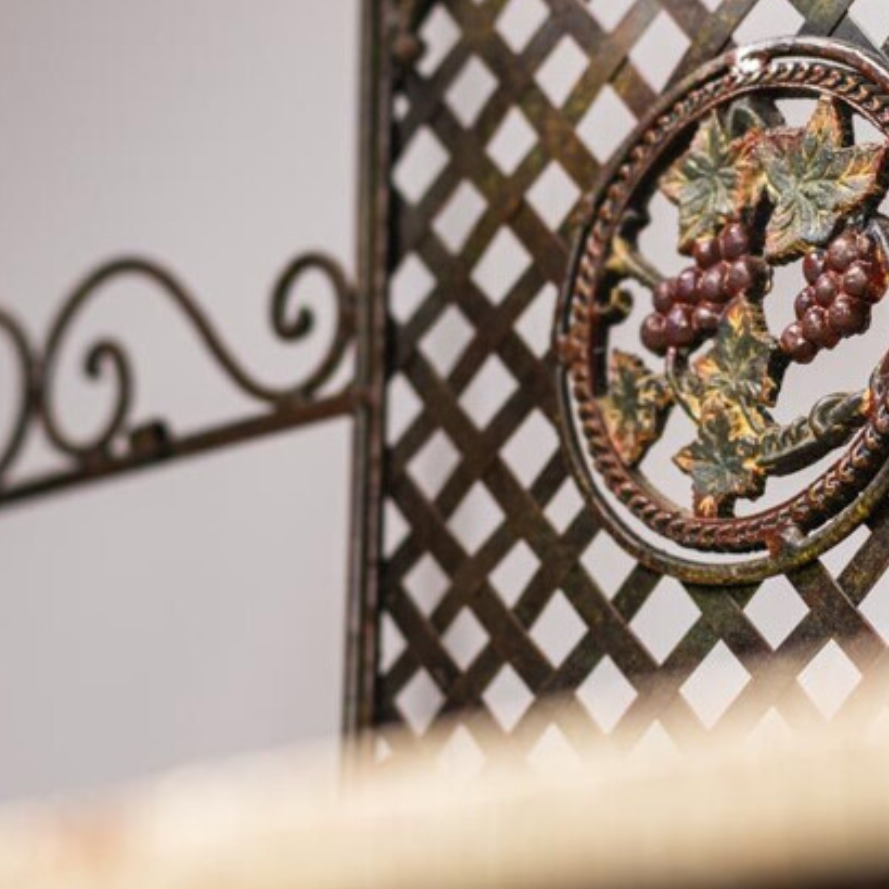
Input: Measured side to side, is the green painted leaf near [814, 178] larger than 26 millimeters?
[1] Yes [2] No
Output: [1]
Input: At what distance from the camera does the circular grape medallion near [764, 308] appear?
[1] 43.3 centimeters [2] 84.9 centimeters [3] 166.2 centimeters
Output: [3]
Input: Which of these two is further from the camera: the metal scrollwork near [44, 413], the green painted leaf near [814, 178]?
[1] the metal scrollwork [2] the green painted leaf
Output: [1]
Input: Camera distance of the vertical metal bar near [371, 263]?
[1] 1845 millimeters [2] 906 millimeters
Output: [1]
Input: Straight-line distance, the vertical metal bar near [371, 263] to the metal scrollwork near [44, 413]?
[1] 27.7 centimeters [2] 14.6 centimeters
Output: [1]
